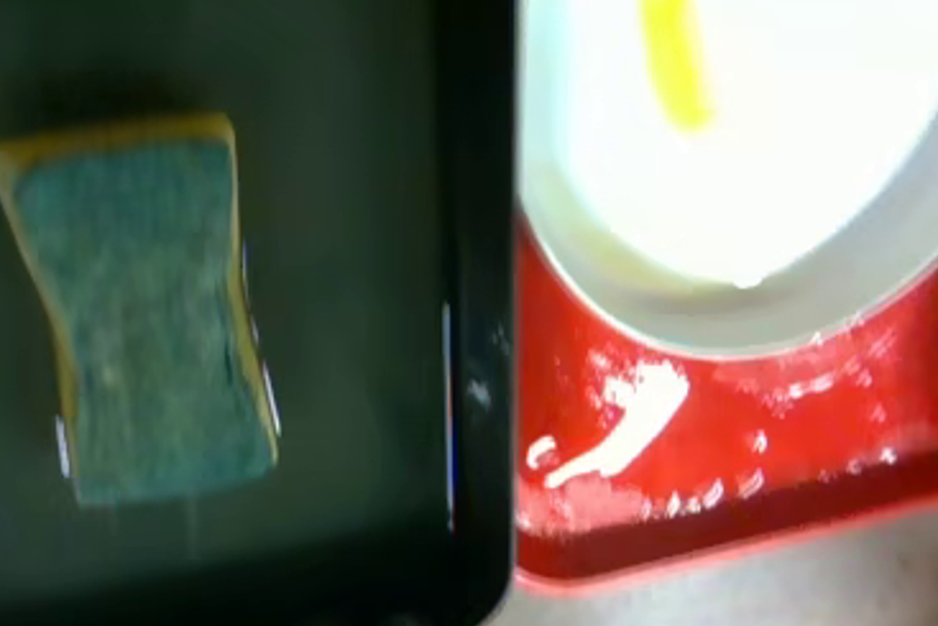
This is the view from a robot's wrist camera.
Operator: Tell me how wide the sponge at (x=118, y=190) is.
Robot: Something like 4.7 cm.
